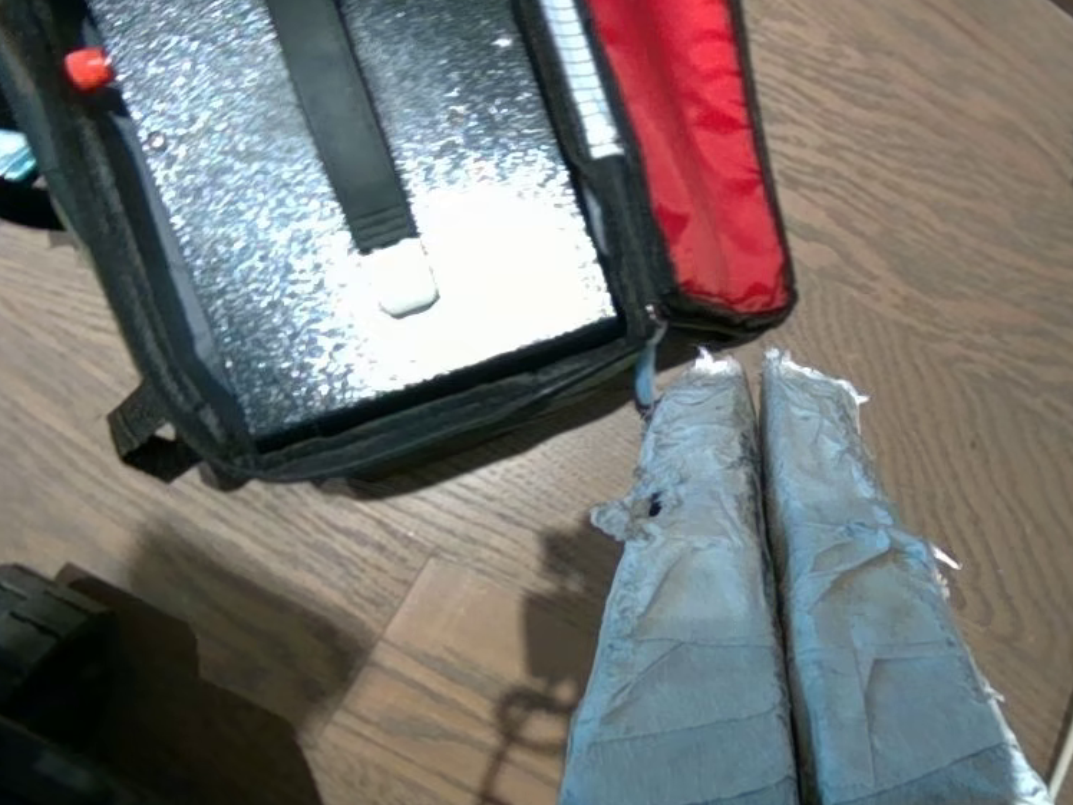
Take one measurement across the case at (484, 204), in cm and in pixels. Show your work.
Physical size ≈ 36.1 cm
Endpoints: (53, 204), (778, 204)
Size in the image = 778 − 53 = 725 px
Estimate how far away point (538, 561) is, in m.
0.571
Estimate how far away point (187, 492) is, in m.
0.541
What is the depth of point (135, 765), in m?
0.543
